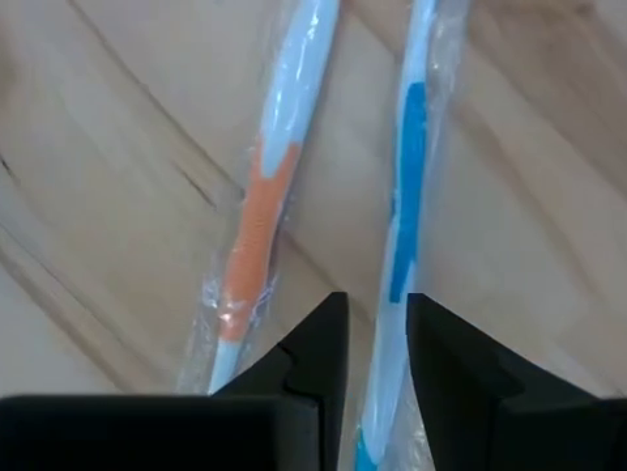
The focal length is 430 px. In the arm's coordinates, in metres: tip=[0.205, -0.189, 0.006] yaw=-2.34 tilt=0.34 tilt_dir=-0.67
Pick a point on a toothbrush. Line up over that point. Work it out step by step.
Toothbrush: at (303, 54)
Going straight down, the gripper lands at: (375, 300)
Gap right in the picture ≈ -0.021 m
Gap up in the picture ≈ 0.071 m
Picture right, in the arm's axes = (cos(yaw), sin(yaw)) = (cos(-2.34), sin(-2.34)) = (-0.696, -0.718)
Picture up, in the arm's axes = (-sin(yaw), cos(yaw)) = (0.718, -0.696)
Move = gap right × picture right + gap up × picture up = -0.021 × (-0.696, -0.718) + 0.071 × (0.718, -0.696) = (0.066, -0.034) m
Target = tip + move = (0.205, -0.189) + (0.066, -0.034) = (0.271, -0.223) m
Length of the move = √(0.066² + (-0.034)²) = 0.074 m
Lined up to begin with (within 0.02 m)? 0.074 ≥ 0.02, so no
